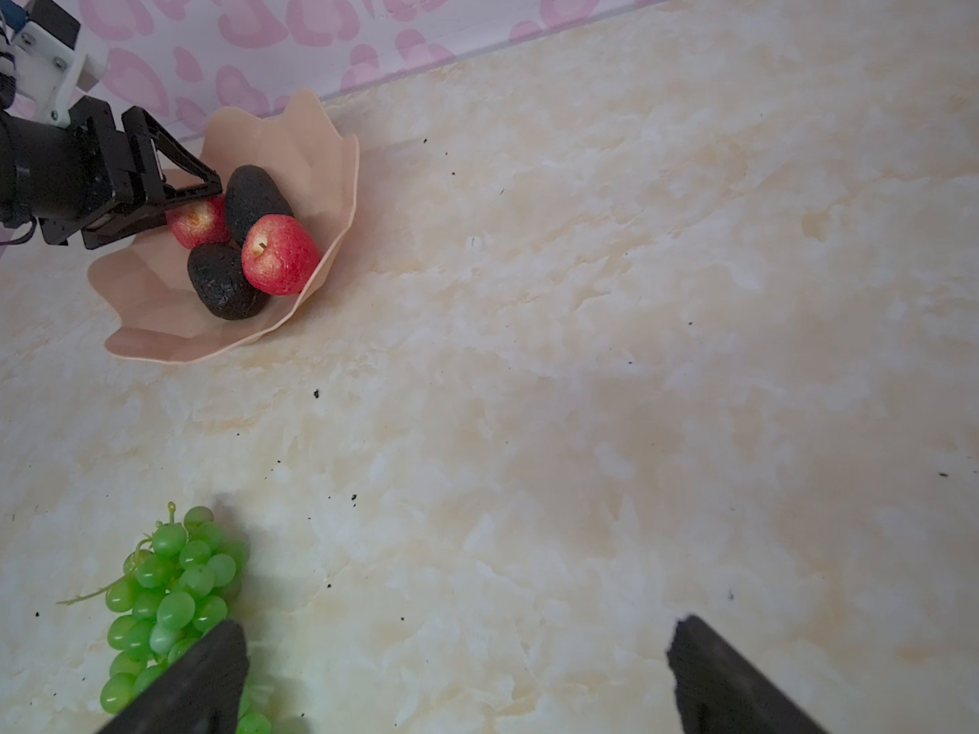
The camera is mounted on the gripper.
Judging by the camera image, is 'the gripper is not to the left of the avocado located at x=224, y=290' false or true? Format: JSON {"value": "true"}
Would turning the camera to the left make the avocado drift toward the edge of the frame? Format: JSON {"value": "no"}
